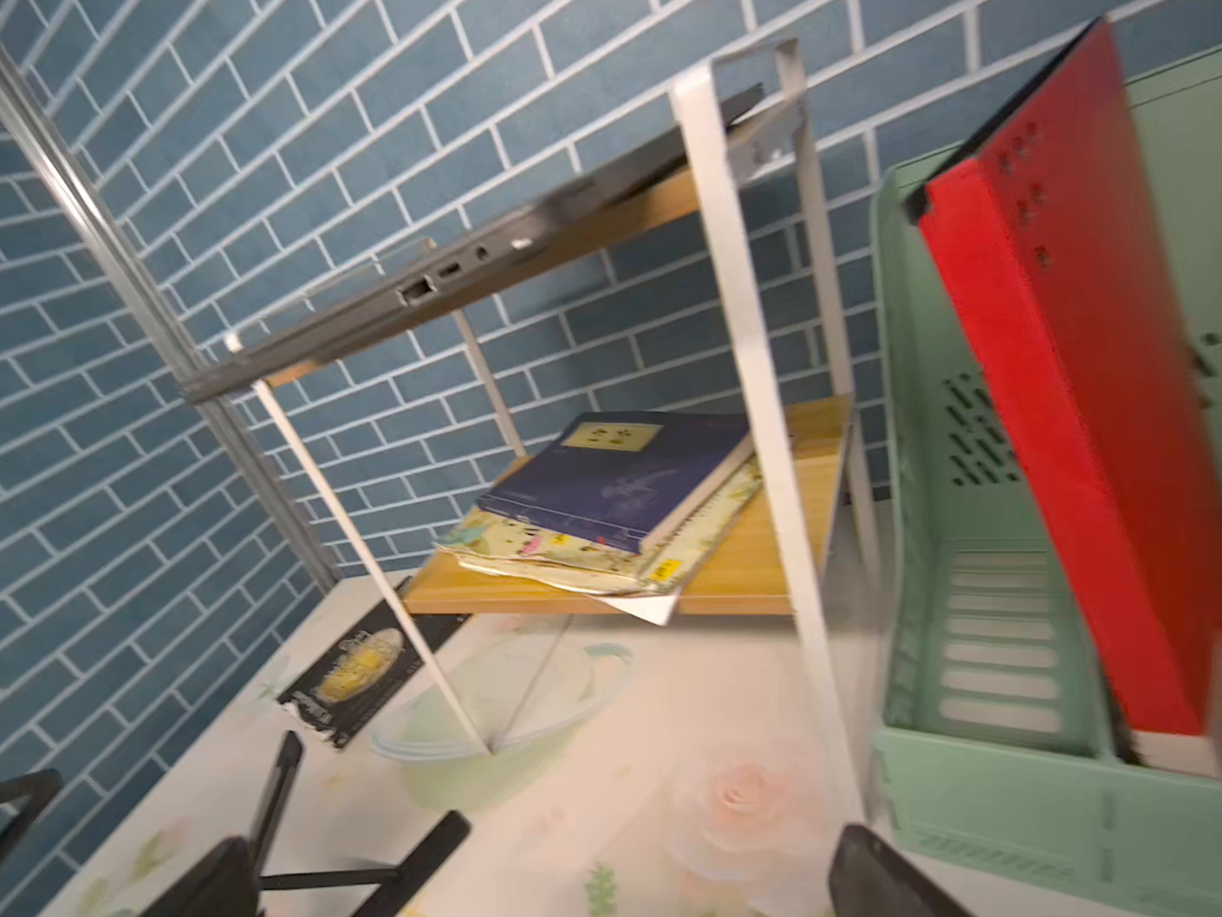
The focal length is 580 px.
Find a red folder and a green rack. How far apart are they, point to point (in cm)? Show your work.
Red folder: pixel (1031, 211), depth ≈ 18.9 cm
Green rack: pixel (1014, 796), depth ≈ 26.3 cm
Offset across the image ≈ 21.7 cm
Depth offset = 26.3 − 18.9 = 7.4 cm
Straight-line distance = √(offset across the image² + depth offset²) = √(21.7² + 7.4²) = 22.9 cm
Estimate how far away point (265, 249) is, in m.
0.722
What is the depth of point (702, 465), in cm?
38.4
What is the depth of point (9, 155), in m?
0.704
